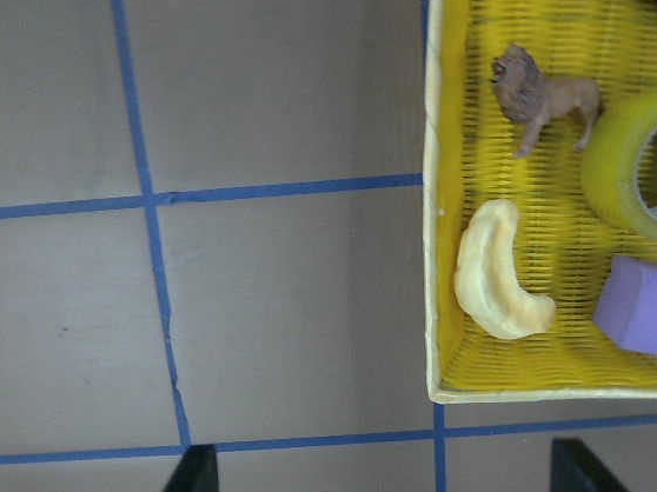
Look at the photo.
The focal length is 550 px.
In a left-to-right mirrored copy of this picture, which half holds the lion: left or right? Return JSON.
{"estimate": "left"}
To slide the tape to the nearest side edge of the photo, which way should it move, right or left? Return JSON.
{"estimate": "right"}
